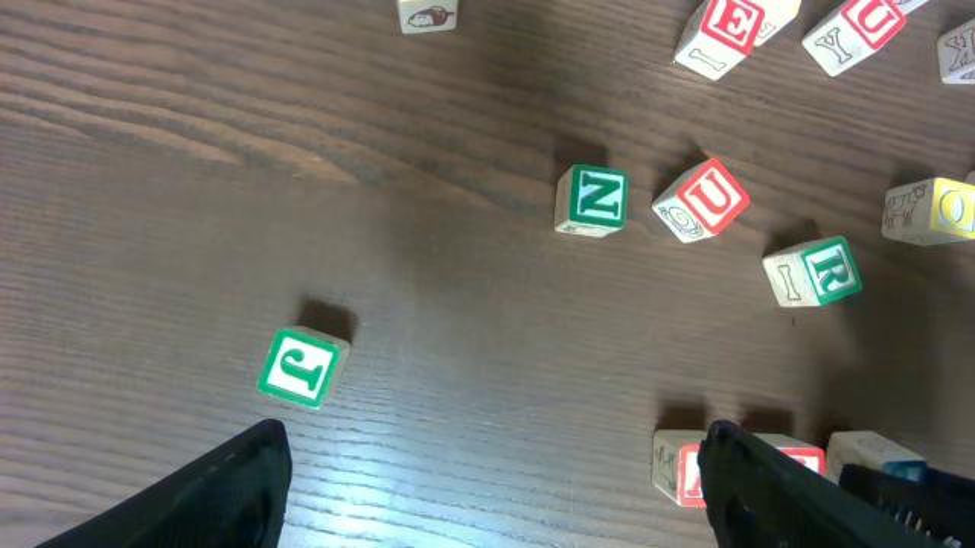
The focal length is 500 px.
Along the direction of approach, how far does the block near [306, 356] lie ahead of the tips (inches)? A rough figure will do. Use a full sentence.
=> Along the tool axis, the block near [306, 356] sits beyond the tool tip by 4 in.
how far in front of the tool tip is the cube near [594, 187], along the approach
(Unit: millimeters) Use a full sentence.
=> The cube near [594, 187] lies ahead of the gripper tips, along the gripper axis, by 167 mm.
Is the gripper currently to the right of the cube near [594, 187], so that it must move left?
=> Nope
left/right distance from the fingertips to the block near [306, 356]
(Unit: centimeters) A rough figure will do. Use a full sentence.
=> Measured left/right from the fingertips, the block near [306, 356] sits 8 cm to the left.
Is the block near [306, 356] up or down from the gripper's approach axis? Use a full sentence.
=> In the gripper's own frame, the vertical direction toward the block near [306, 356] is down.
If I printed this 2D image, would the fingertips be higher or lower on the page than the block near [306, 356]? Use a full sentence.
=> In the 2D image, the fingertips appear lower than the block near [306, 356].
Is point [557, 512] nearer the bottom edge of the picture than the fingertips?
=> Yep.
